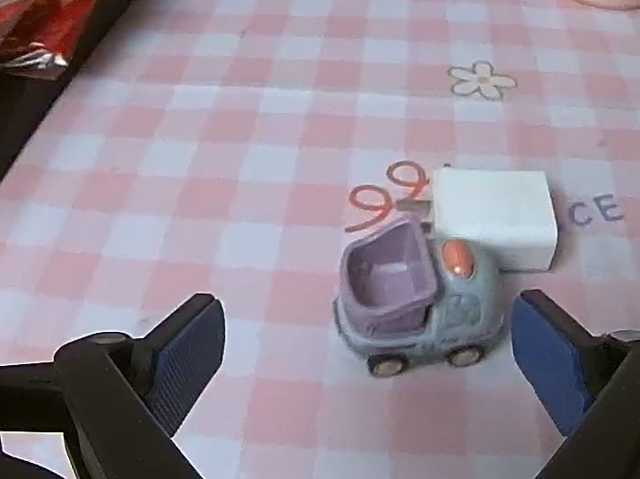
**Which side edge of the image is the white charger block at (501, 211) not close to, left or right?**
Left.

**If you slide a card upward over the picture from the bottom, which of the toy car or the white charger block at (501, 211) disappears sooner?**
The toy car.

